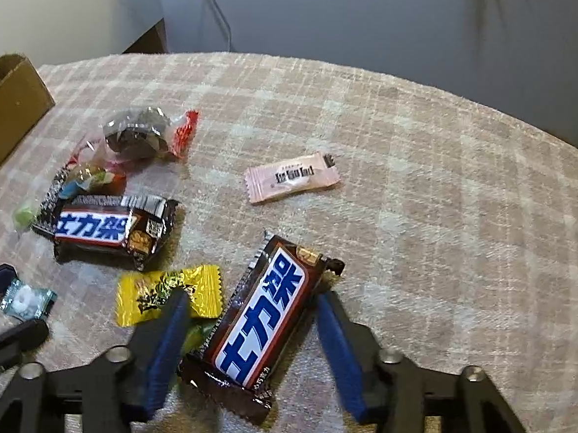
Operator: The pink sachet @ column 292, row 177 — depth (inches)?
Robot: 6.2 inches.
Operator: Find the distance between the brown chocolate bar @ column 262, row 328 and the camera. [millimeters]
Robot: 108 millimeters.
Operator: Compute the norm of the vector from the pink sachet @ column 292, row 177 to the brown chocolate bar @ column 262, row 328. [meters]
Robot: 0.081 meters.
